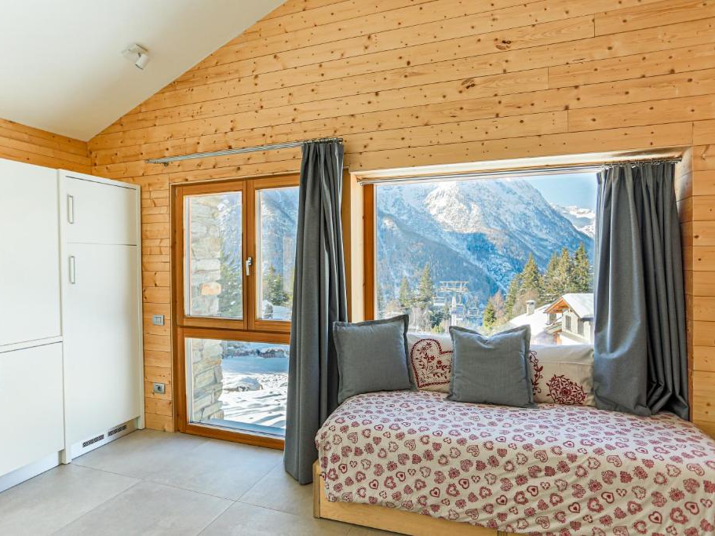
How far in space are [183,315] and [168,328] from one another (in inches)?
6.6

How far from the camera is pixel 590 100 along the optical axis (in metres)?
2.39

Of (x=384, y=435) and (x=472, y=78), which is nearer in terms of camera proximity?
(x=384, y=435)

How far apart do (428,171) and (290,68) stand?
1263mm

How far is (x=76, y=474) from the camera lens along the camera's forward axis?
2849mm

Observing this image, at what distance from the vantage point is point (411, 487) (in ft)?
6.67

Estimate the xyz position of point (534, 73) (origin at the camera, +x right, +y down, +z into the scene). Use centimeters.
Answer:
(105, -115, 250)

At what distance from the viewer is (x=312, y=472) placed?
2550mm

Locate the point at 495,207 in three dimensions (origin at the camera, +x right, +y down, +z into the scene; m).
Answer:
(0.93, -0.40, 2.84)

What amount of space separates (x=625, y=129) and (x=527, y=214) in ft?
2.34

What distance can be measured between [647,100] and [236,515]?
3.19 meters

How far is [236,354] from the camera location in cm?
342

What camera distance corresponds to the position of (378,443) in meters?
2.11

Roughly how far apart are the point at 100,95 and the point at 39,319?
1749mm

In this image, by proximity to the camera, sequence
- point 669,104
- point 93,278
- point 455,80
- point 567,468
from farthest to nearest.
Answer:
point 93,278
point 455,80
point 669,104
point 567,468

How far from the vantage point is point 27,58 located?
283 cm

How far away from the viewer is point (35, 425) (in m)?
2.81

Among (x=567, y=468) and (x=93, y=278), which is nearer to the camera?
(x=567, y=468)

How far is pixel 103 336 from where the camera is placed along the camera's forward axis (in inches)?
130

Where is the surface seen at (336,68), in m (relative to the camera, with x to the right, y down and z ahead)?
(-0.14, -1.38, 2.95)

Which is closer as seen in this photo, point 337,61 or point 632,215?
point 632,215

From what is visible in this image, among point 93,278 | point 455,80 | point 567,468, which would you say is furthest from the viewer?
point 93,278

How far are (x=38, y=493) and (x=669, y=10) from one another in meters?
4.53
